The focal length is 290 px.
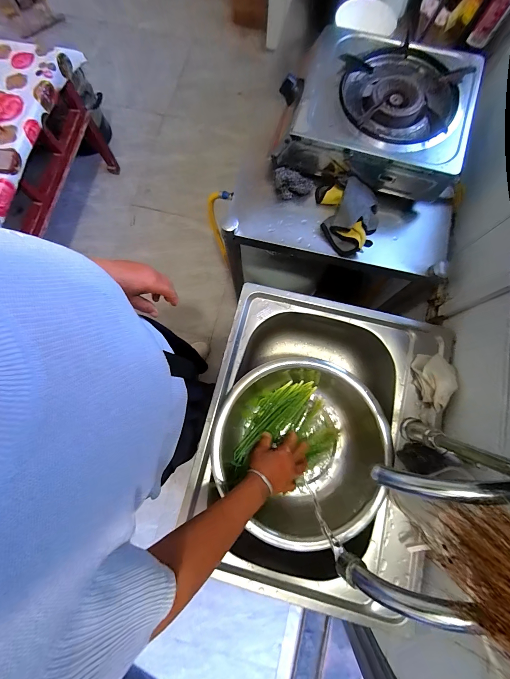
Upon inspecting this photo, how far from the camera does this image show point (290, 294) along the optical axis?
585 mm

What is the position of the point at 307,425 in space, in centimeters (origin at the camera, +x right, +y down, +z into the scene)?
(11.4, 18.9, 62.8)

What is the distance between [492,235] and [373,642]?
2.959 feet

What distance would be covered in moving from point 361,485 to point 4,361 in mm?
620

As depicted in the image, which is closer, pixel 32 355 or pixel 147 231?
pixel 32 355

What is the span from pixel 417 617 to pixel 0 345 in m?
0.353

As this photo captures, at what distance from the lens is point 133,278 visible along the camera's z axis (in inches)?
16.57

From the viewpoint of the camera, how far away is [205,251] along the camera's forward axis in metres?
1.407

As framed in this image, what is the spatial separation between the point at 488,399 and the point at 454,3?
947 millimetres

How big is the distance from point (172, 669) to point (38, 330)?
154.2cm

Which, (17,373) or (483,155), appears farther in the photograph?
(483,155)

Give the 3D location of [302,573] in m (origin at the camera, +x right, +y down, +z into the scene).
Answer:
(0.085, 0.415, 0.508)

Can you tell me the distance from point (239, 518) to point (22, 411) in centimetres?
34.7

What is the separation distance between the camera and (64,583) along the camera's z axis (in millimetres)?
181

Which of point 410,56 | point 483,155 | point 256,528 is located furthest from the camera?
point 483,155

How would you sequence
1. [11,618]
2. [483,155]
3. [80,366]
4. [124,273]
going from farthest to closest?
[483,155], [124,273], [80,366], [11,618]

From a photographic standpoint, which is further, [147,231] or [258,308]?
[147,231]

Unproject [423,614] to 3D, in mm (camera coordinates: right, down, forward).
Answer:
(126, 206, 215)

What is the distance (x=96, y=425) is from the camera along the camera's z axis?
210 mm

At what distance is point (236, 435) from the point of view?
0.616m

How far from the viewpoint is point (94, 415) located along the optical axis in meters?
0.212

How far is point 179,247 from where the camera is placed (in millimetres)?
1442

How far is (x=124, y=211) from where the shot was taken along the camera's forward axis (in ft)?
4.978
